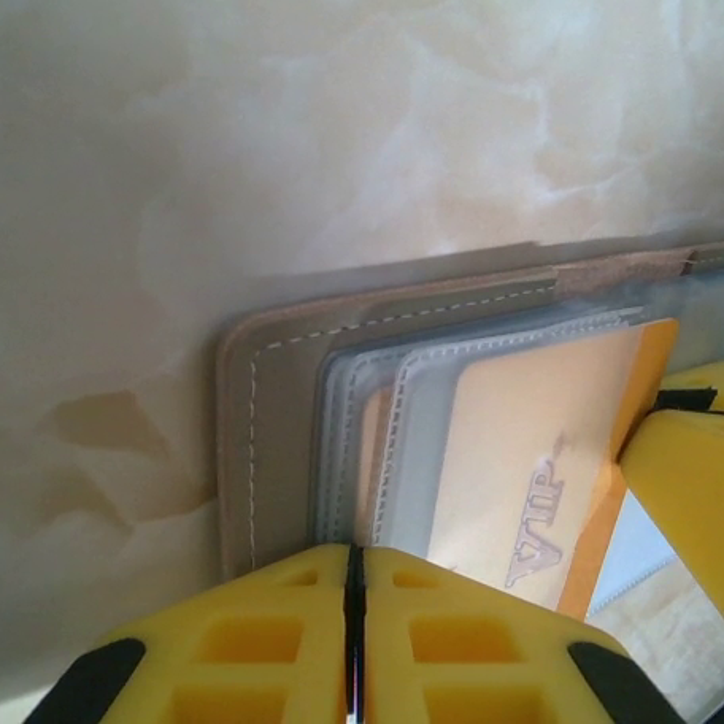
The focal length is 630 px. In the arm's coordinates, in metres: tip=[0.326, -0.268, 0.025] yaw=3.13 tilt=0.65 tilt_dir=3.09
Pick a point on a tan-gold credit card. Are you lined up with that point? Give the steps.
Tan-gold credit card: at (529, 454)
Going straight down, the gripper lands at: (318, 536)
Gap right in the picture ~ 0.038 m
Gap up in the picture ~ 0.005 m
Picture right, in the arm's axes = (cos(yaw), sin(yaw)) = (cos(3.13), sin(3.13)) = (-1.000, 0.012)
Picture up, in the arm's axes = (-sin(yaw), cos(yaw)) = (-0.012, -1.000)
Move = gap right * picture right + gap up * picture up = 0.038 * (-1.000, 0.012) + 0.005 * (-0.012, -1.000) = (-0.038, -0.005) m
New position = tip + move = (0.326, -0.268) + (-0.038, -0.005) = (0.288, -0.273) m
Distance to move = sqrt((-0.038)**2 + (-0.005)**2) = 0.038 m
Lined up (within 0.02 m)? 0.038 >= 0.02, so no
